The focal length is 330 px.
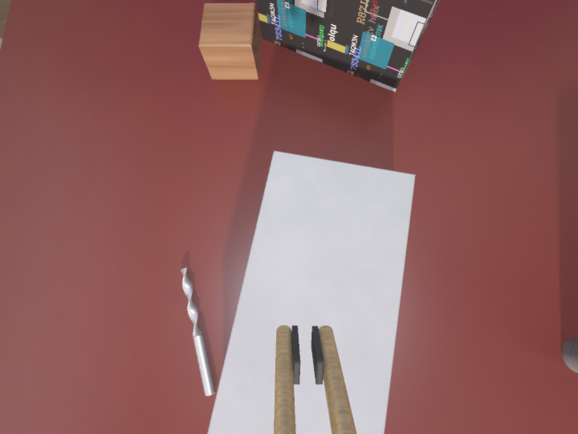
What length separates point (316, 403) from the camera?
18.2 centimetres

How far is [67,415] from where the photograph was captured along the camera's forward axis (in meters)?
0.234

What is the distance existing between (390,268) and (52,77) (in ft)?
1.111

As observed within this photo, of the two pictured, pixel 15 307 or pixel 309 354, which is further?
pixel 15 307

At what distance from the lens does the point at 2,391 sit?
24.0 centimetres

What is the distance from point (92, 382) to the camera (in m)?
0.239

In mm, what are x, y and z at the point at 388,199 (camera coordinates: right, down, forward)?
(62, -11, 209)

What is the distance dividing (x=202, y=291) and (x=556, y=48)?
0.363m

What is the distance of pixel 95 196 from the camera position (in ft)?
0.904

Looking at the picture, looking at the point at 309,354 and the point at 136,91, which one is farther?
the point at 136,91

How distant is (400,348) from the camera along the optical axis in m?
0.236

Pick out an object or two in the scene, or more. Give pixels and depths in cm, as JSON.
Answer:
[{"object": "box", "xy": [319, 279], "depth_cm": 19.9}, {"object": "cube", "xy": [230, 40], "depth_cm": 25.8}]

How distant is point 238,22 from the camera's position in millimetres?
262

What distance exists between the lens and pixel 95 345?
0.245m

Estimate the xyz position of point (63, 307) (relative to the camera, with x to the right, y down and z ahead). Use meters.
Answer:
(-0.172, 0.069, 0.254)

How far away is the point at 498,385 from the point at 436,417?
4.8 cm

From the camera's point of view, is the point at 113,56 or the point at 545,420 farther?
the point at 113,56

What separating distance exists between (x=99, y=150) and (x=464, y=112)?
1.020 ft
